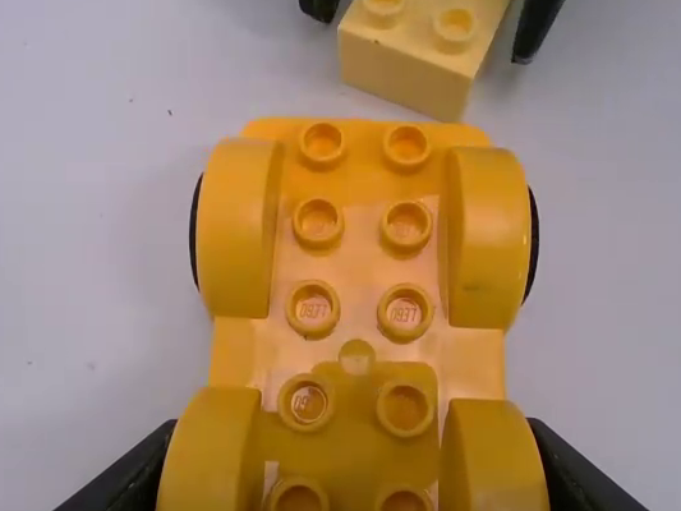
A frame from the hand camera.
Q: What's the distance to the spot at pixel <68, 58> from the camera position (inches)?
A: 5.2 inches.
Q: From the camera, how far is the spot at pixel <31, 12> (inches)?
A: 5.4 inches.
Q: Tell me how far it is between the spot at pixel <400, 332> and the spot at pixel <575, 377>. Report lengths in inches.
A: 1.8 inches.
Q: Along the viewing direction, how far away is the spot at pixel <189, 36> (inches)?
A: 5.2 inches.
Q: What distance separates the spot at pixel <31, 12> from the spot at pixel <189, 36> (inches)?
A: 1.8 inches.
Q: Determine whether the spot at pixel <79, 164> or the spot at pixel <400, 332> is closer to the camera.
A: The spot at pixel <400, 332>.
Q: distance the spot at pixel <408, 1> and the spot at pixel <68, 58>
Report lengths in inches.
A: 3.5 inches.
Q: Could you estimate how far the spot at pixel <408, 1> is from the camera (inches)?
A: 4.4 inches.
